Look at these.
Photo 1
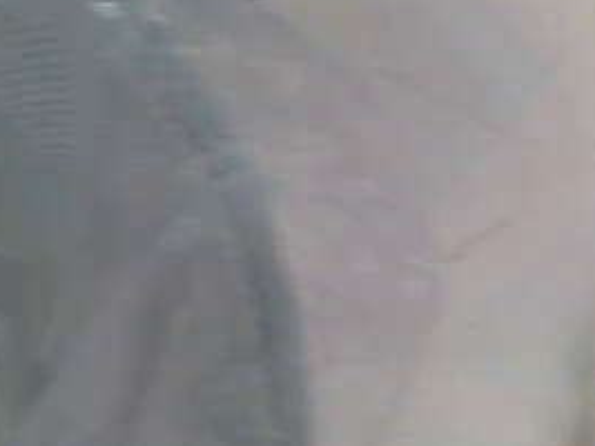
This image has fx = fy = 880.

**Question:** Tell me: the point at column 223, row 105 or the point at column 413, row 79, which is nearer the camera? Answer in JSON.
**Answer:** {"answer": "point at column 223, row 105"}

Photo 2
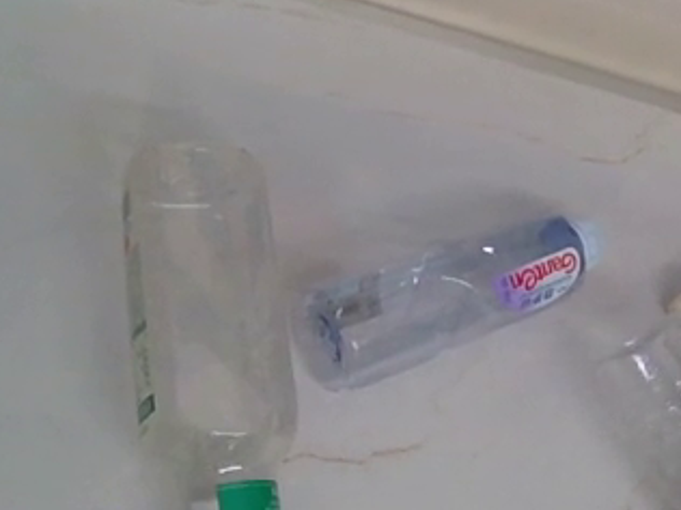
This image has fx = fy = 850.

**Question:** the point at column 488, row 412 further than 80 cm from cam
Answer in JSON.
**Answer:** {"answer": false}

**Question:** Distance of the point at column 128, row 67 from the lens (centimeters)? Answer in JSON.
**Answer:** {"answer_cm": 47.5}

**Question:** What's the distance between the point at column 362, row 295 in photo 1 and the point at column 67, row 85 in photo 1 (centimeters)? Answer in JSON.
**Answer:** {"answer_cm": 28.7}

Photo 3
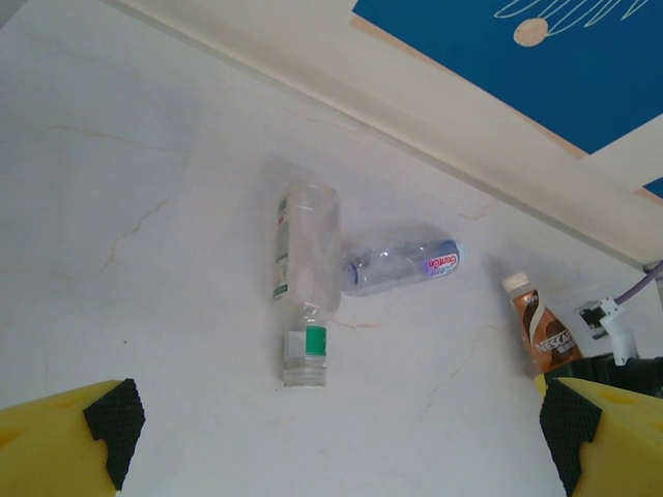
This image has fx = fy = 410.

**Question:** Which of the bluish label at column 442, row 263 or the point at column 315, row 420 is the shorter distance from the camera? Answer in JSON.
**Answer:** {"answer": "point at column 315, row 420"}

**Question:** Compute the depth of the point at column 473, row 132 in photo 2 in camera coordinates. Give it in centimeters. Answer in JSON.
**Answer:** {"answer_cm": 53.2}

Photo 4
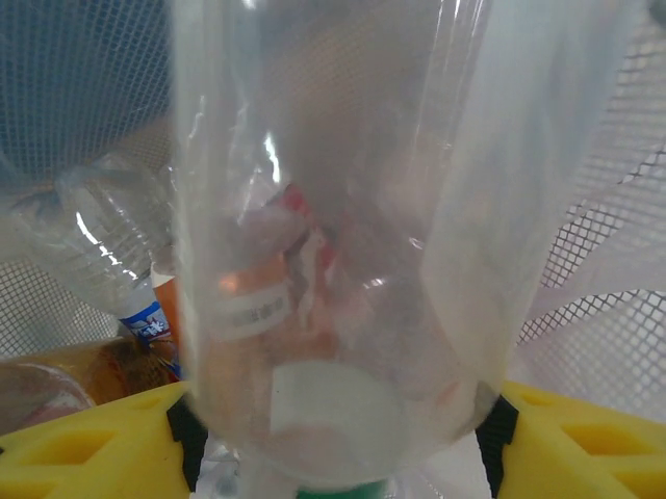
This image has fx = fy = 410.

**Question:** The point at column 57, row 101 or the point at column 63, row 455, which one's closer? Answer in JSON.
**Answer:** {"answer": "point at column 63, row 455"}

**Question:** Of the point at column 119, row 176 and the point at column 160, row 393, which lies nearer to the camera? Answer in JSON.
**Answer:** {"answer": "point at column 160, row 393"}

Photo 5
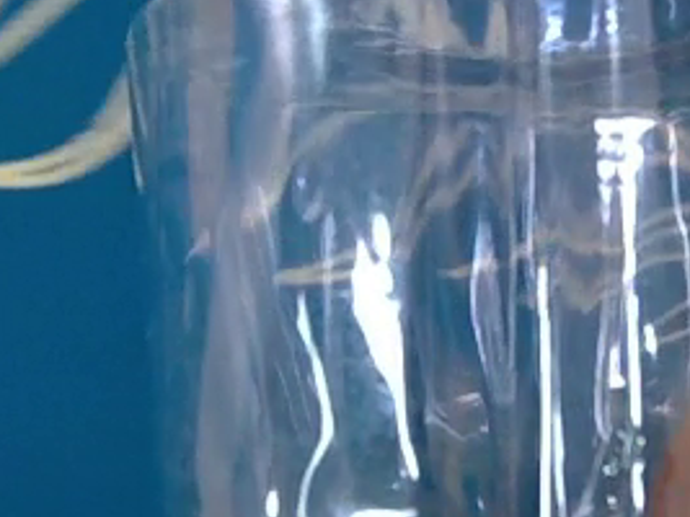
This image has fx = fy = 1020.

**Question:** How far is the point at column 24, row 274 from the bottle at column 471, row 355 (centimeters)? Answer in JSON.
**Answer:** {"answer_cm": 7.6}

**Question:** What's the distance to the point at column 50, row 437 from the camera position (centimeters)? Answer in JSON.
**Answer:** {"answer_cm": 13.1}

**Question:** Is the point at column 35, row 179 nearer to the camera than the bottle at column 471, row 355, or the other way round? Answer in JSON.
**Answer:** {"answer": "bottle at column 471, row 355"}

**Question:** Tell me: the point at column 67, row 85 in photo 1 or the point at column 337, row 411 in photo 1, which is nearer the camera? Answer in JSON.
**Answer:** {"answer": "point at column 67, row 85 in photo 1"}

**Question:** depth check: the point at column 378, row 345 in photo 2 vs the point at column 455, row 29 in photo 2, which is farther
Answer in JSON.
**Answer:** {"answer": "point at column 455, row 29 in photo 2"}

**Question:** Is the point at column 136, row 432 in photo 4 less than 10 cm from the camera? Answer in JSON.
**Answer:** {"answer": true}

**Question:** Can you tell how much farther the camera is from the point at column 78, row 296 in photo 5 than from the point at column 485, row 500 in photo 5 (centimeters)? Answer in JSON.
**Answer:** {"answer_cm": 6.8}

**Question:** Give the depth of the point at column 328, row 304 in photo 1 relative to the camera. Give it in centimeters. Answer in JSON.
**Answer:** {"answer_cm": 47.8}

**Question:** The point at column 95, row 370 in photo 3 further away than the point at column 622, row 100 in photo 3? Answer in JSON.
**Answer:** {"answer": false}

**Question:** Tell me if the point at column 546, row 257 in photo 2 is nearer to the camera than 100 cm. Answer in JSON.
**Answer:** {"answer": true}

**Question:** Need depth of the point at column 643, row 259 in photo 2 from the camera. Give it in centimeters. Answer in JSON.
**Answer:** {"answer_cm": 52.6}

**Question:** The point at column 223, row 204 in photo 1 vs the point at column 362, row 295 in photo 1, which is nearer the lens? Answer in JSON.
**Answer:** {"answer": "point at column 223, row 204 in photo 1"}

